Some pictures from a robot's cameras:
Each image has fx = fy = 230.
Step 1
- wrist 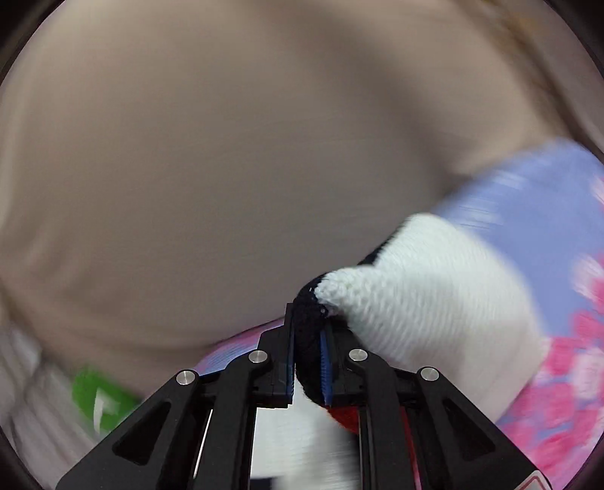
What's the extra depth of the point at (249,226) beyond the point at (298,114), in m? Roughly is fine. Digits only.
0.06
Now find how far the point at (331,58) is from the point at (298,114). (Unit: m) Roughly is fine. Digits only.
0.07
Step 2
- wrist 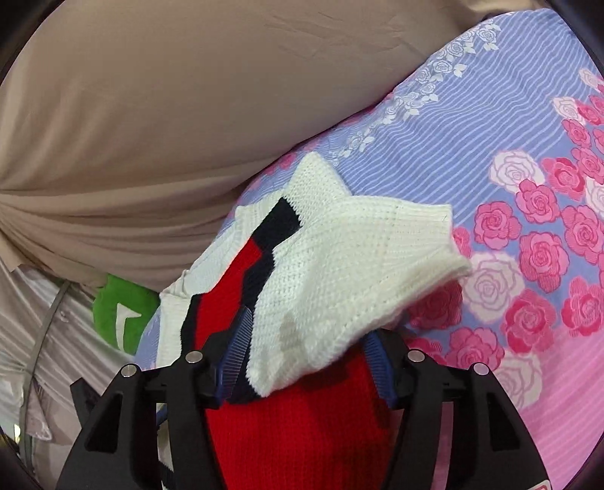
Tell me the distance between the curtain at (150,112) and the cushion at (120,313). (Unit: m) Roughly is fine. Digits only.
0.66
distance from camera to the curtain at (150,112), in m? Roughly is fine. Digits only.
0.20
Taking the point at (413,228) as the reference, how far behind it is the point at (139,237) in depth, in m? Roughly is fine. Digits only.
0.30
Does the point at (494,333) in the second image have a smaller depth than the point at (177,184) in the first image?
yep
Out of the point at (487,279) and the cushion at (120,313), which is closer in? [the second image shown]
point at (487,279)
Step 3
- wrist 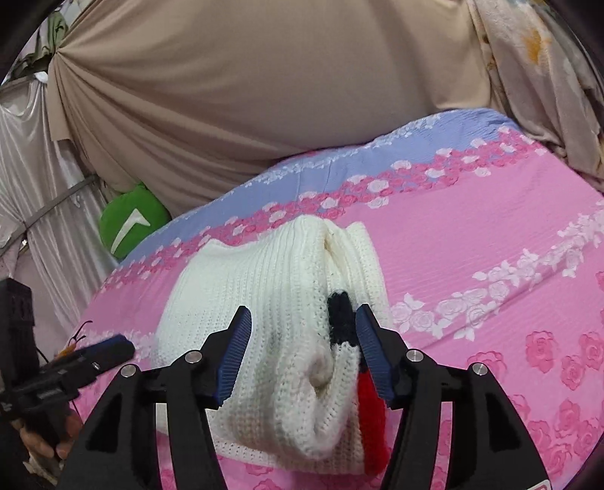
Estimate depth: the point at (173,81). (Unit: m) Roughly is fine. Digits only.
0.44
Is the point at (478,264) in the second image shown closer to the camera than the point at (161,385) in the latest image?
nope
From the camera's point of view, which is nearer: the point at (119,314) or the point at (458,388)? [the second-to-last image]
point at (458,388)
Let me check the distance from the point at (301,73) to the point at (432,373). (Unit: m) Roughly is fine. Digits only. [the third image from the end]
0.24
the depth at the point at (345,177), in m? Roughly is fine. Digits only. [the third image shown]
0.41
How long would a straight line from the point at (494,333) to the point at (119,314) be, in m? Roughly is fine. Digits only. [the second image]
0.86
